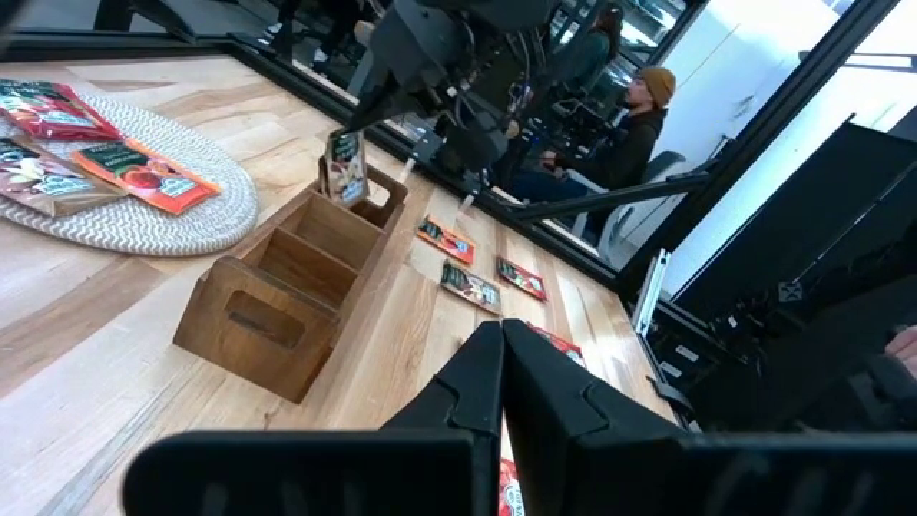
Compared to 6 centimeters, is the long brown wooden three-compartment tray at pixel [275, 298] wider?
yes
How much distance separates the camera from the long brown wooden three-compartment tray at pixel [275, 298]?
237 millimeters
